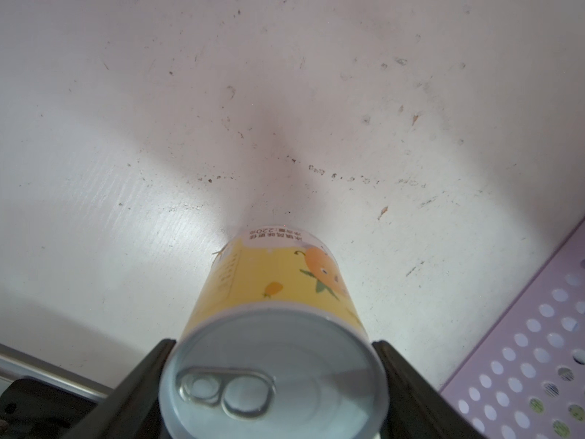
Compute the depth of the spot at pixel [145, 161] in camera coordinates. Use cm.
14.9 cm

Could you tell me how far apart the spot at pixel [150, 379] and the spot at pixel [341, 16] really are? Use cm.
19.0 cm

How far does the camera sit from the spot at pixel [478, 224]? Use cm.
20.6 cm

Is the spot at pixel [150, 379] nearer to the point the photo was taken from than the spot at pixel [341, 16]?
yes

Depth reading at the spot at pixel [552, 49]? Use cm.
17.6 cm

